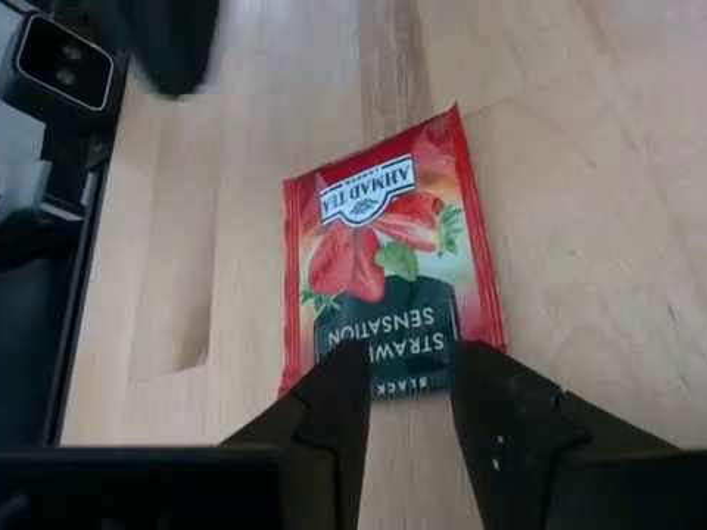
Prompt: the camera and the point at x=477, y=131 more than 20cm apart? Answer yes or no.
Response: no

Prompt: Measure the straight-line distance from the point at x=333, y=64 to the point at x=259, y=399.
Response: Somewhere around 11.6cm.

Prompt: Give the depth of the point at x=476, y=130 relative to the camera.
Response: The point at x=476, y=130 sits about 12.7cm away.

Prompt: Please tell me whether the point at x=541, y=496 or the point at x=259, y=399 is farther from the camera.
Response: My answer is the point at x=259, y=399.

